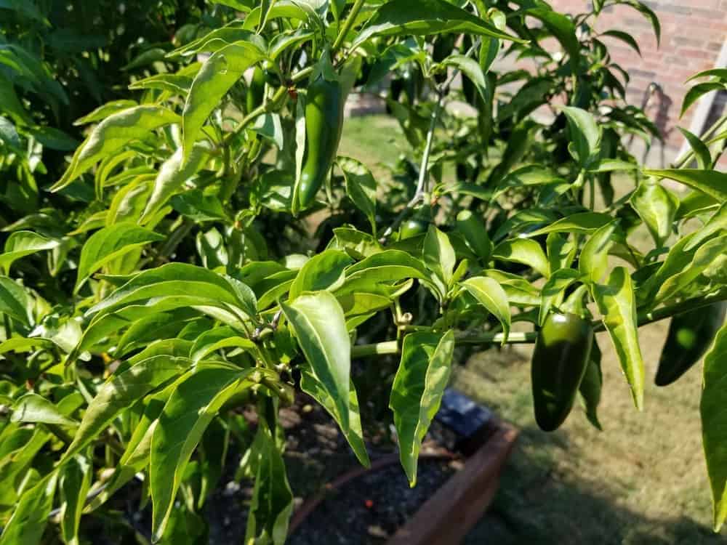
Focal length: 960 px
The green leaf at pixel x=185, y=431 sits 454 millimetres from the camera.
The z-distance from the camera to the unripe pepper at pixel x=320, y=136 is 510 millimetres.
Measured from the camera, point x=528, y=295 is 534 millimetres away.
